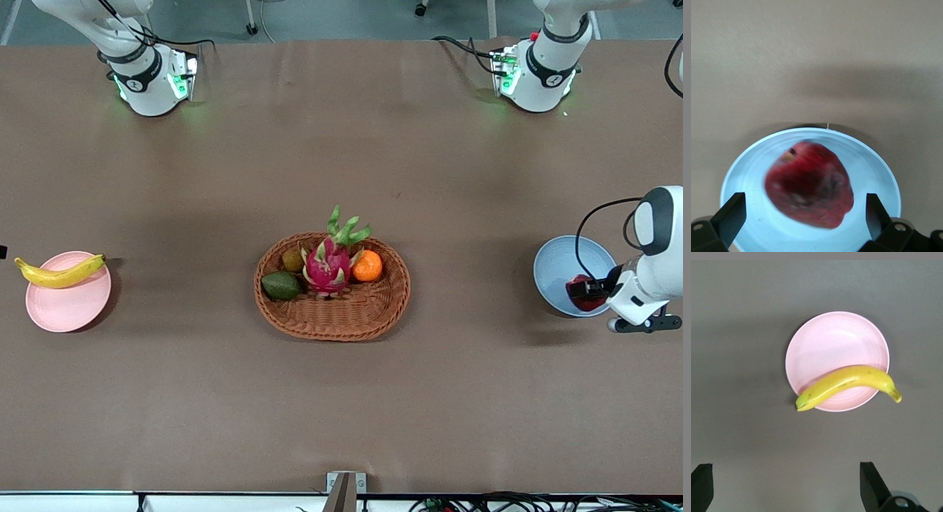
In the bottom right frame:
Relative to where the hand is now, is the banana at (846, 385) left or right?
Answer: right
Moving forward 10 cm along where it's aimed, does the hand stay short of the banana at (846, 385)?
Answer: yes
